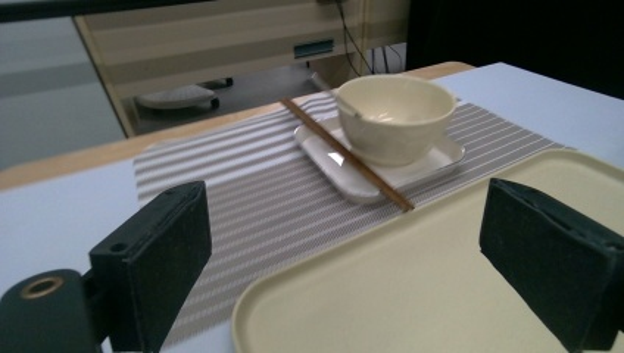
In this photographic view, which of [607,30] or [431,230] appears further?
[607,30]

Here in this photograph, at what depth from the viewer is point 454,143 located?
345mm

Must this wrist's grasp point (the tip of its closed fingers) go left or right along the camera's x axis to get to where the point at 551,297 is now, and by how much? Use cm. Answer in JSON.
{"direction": "right", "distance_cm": 4.5}

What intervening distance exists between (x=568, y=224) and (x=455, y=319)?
0.16 metres

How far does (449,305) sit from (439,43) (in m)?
1.43

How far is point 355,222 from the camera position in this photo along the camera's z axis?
28.1cm

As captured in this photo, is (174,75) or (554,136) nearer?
(554,136)

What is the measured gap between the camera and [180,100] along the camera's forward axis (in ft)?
5.88

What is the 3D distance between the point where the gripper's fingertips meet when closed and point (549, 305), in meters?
0.07

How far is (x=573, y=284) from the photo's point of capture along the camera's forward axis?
66mm

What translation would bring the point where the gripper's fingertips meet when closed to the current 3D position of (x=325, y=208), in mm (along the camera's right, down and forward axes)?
(2, 22, 183)

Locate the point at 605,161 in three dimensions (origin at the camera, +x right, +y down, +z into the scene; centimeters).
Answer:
(29.3, -1.5, 31.7)

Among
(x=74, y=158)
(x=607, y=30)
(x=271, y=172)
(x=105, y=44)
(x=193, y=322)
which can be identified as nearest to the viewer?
(x=193, y=322)

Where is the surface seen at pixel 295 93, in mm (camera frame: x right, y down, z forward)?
(-115, -530, 2040)

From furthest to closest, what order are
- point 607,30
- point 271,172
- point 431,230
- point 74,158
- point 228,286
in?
point 607,30
point 74,158
point 271,172
point 431,230
point 228,286

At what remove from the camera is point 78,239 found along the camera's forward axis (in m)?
0.28

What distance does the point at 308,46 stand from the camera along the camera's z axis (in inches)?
59.15

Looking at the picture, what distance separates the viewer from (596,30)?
991 mm

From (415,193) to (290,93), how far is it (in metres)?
1.84

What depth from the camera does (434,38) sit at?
4.500 ft

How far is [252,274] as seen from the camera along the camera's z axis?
242 mm

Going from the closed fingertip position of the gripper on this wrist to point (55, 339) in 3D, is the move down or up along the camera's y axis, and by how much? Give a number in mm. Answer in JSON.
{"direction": "down", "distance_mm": 16}

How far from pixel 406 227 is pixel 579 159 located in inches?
8.51

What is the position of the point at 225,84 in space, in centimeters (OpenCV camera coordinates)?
(-59.7, -62.9, 218.4)

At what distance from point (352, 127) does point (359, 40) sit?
4.778 feet

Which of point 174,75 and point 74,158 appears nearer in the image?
point 74,158
